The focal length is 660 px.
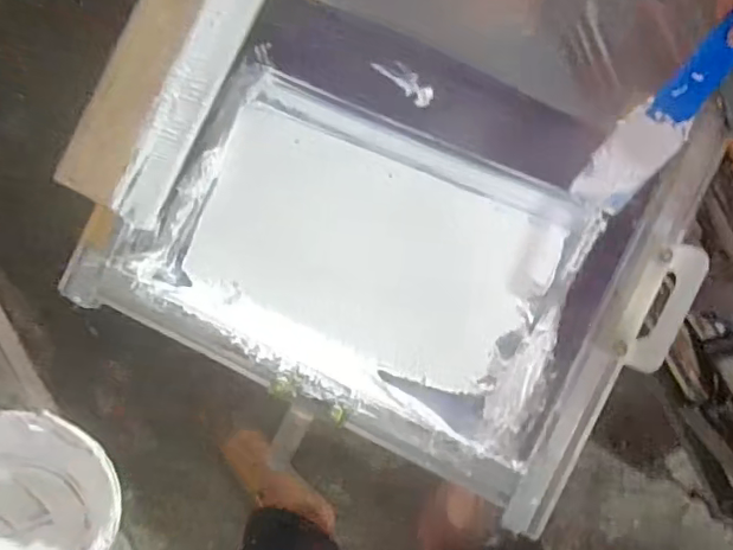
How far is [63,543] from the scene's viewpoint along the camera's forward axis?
0.43 m

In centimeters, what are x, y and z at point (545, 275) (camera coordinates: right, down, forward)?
(17.0, 0.1, 61.9)

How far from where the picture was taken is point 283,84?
66.7 centimetres

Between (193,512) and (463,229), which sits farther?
(193,512)

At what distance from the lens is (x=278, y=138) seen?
667 mm

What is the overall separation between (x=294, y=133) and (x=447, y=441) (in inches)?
13.20

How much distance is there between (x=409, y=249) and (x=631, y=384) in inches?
28.47

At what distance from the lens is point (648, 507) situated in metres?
1.19

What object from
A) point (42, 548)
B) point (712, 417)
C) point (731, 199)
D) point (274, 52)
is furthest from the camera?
point (712, 417)

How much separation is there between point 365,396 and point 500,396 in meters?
0.13

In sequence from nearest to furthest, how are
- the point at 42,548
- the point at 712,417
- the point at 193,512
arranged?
the point at 42,548
the point at 712,417
the point at 193,512

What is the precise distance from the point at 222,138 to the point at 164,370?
773 mm

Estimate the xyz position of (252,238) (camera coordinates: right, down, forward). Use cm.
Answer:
(-11.4, -3.6, 67.3)

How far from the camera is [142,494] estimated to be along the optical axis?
125.9 centimetres

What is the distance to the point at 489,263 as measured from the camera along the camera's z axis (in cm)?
63.5

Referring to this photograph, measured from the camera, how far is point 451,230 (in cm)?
64.5

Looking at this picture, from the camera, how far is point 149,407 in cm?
129.9

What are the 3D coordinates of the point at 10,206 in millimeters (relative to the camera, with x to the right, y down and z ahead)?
(-652, -124, 1251)

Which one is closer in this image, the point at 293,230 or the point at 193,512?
the point at 293,230

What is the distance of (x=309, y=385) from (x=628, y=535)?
86.5 centimetres

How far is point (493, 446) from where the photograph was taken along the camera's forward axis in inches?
24.13

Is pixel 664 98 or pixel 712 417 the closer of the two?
pixel 664 98

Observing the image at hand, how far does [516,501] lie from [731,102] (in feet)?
1.31
